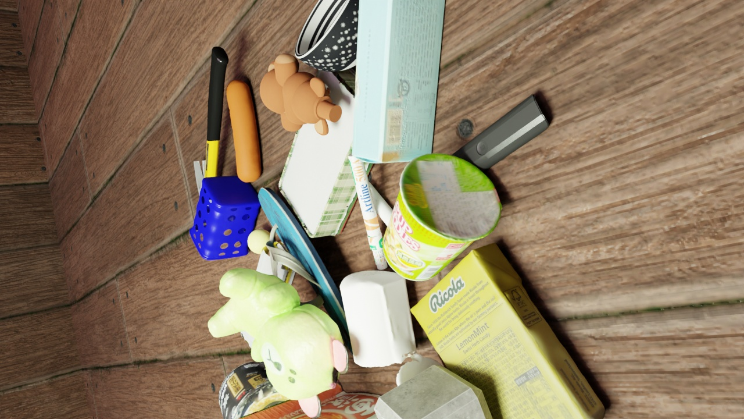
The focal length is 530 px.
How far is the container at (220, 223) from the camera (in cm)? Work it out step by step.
Opposite edges: (223, 176), (223, 259)
True size ~ 13.9 cm
Size in the image = 259 - 176 = 83 px
Distance = focal length * true size / size in the image = 530 * 13.9 / 83 = 88.8 cm
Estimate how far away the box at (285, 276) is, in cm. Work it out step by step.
Opposite edges: (276, 241), (251, 346)
True size ~ 17.6 cm
Size in the image = sqrt((276 - 251)**2 + (346 - 241)**2) = 108 px
Distance = focal length * true size / size in the image = 530 * 17.6 / 108 = 86.4 cm
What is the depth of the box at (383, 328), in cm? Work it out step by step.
Opposite edges: (358, 272), (403, 383)
True size ~ 13.5 cm
Size in the image = sqrt((403 - 358)**2 + (383 - 272)**2) = 120 px
Distance = focal length * true size / size in the image = 530 * 13.5 / 120 = 59.6 cm
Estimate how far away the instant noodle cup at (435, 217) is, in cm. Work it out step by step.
Opposite edges: (430, 153), (430, 278)
True size ~ 12.3 cm
Size in the image = 278 - 153 = 125 px
Distance = focal length * true size / size in the image = 530 * 12.3 / 125 = 52.2 cm
